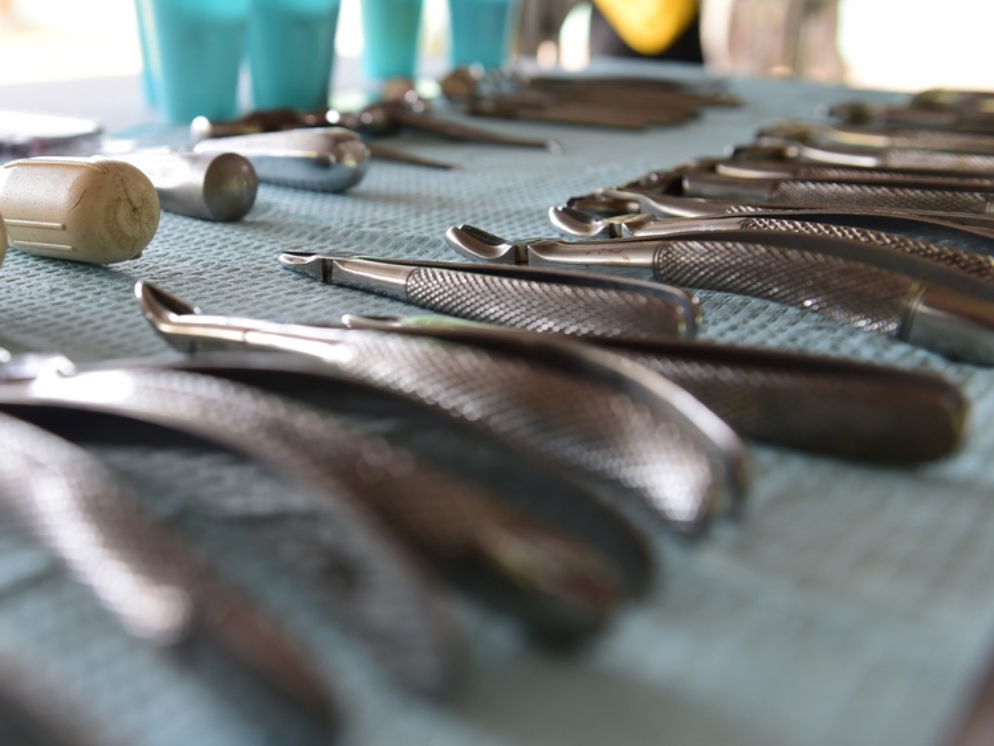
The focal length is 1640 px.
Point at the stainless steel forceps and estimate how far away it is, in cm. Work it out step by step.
Position in the image: (770, 388)
Edges: (341, 319), (961, 431)
Apparent span = √((961 - 341)² + (431 - 319)²) = 630 px
Real span ≈ 12.3 cm
Depth = focal length × real span / apparent span = 1640 × 12.3 / 630 = 32.0 cm
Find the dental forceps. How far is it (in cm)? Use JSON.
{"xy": [367, 473], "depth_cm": 28.4}
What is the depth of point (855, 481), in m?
0.32
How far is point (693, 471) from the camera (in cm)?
29.5
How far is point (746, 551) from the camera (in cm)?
30.3
